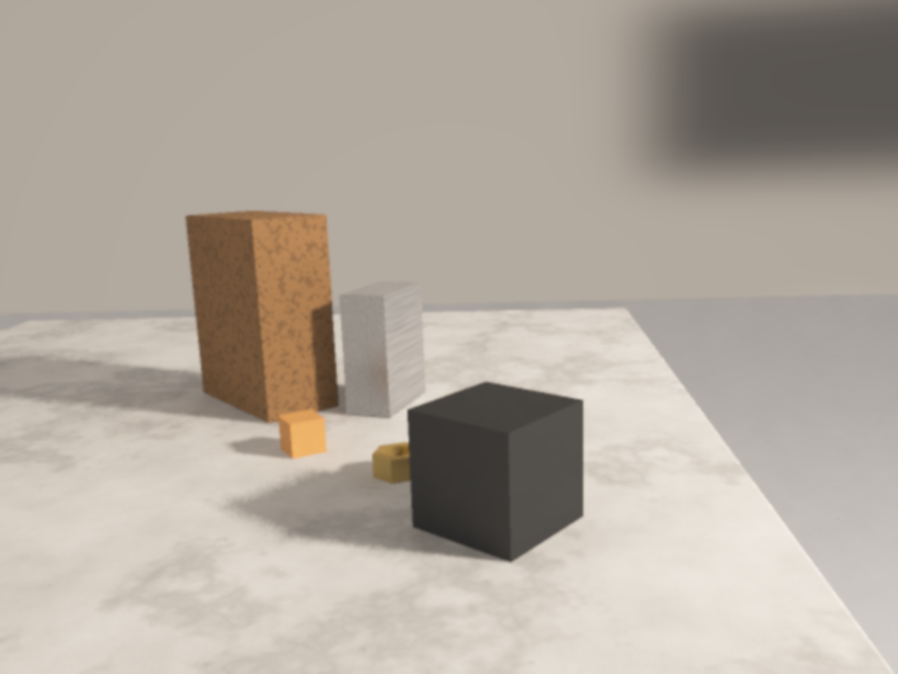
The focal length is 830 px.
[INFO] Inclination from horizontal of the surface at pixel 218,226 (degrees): 89
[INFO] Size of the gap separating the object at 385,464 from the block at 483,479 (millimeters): 38
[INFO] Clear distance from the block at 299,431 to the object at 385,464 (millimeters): 46
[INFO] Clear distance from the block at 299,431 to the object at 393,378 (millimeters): 55
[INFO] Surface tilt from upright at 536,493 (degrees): 0
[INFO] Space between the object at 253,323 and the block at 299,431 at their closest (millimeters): 52
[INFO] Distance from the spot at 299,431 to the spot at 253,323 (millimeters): 99
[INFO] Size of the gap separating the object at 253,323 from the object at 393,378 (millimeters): 15
